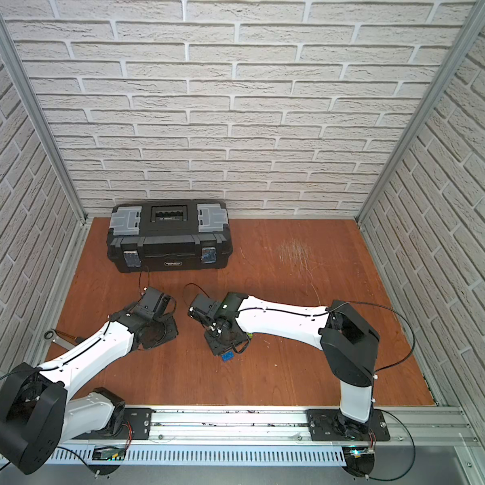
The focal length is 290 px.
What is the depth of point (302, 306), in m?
0.557
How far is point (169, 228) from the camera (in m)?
0.961
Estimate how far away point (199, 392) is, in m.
0.810
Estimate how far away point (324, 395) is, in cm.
80.7
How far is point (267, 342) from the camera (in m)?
0.898
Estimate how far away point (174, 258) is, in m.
0.974
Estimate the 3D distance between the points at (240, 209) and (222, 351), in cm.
65.7
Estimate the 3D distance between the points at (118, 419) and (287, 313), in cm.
45.7
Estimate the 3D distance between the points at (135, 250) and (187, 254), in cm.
16.9
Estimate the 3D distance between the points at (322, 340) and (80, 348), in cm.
41.1
